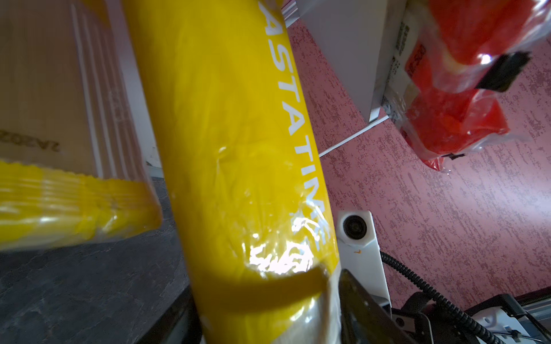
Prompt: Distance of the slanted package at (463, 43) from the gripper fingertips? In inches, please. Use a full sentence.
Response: The Euclidean distance from the gripper fingertips to the slanted package at (463, 43) is 4.9 inches.

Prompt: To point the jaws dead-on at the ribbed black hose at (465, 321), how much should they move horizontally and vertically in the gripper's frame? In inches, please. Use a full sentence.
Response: Move the gripper 7.2 inches to the right and 4.5 inches down.

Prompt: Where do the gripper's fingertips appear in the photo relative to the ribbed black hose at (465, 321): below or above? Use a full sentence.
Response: The gripper's fingertips appear above the ribbed black hose at (465, 321) in the photo.

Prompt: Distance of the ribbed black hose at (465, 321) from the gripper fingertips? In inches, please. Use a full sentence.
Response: The Euclidean distance from the gripper fingertips to the ribbed black hose at (465, 321) is 8.6 inches.

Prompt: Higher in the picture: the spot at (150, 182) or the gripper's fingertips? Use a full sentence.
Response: In the picture, the spot at (150, 182) appears higher than the gripper's fingertips.

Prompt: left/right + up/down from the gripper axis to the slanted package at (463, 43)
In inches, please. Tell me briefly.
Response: Shift 2.9 inches to the right and 3.8 inches up.

